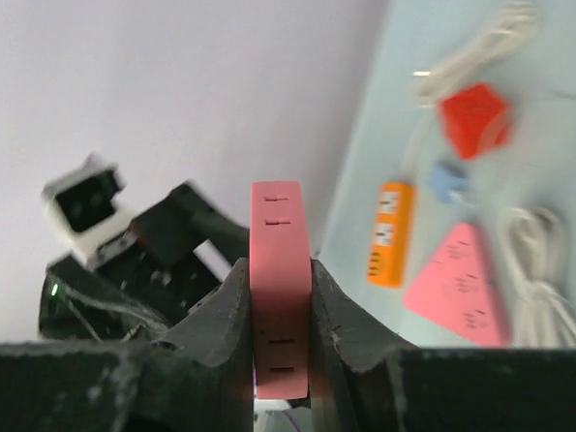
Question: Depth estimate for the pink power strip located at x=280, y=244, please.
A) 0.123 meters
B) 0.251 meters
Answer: A

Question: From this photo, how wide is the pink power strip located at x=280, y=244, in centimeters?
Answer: 1.6 centimeters

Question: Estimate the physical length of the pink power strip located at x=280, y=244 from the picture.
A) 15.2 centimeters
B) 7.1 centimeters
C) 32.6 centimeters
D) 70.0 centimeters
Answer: B

